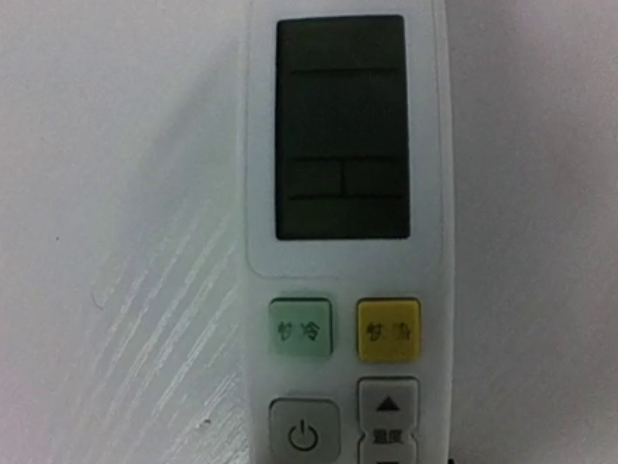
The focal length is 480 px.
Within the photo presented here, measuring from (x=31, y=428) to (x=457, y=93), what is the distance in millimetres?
136

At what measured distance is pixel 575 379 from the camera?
0.087 metres

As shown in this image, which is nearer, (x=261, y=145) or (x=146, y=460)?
(x=261, y=145)

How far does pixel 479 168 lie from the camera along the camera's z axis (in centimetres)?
9.1

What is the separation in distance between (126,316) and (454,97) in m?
0.086

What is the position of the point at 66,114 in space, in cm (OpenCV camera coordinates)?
(-6.0, -2.9, 10.8)

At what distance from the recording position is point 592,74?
0.087m

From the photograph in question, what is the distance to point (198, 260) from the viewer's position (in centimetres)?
10.1

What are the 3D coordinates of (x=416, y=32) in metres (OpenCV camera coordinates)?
(0.017, -0.032, 0.071)

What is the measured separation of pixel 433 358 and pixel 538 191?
0.043 meters

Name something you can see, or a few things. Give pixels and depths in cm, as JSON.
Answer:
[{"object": "white remote control", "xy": [344, 269], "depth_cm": 7.2}]

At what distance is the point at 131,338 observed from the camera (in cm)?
10.4

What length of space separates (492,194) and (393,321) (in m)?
0.037

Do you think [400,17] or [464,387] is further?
[464,387]

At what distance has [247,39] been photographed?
7.5cm

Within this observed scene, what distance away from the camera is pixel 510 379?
0.090m

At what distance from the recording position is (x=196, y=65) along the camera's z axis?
0.333 feet
